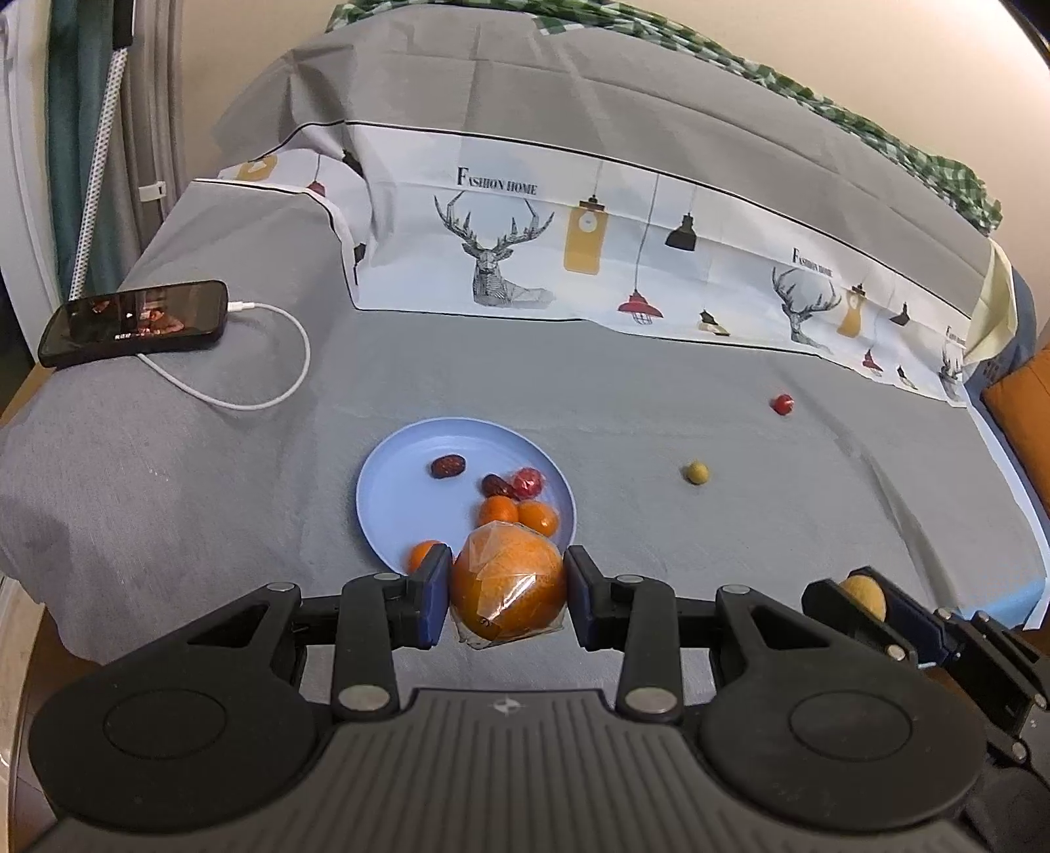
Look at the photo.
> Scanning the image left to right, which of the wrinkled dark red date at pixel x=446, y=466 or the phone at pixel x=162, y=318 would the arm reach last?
The wrinkled dark red date
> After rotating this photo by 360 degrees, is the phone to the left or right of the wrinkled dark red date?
Left
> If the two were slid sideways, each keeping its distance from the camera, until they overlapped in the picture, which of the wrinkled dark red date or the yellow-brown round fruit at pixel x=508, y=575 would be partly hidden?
The wrinkled dark red date
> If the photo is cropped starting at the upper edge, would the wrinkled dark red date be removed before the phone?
No
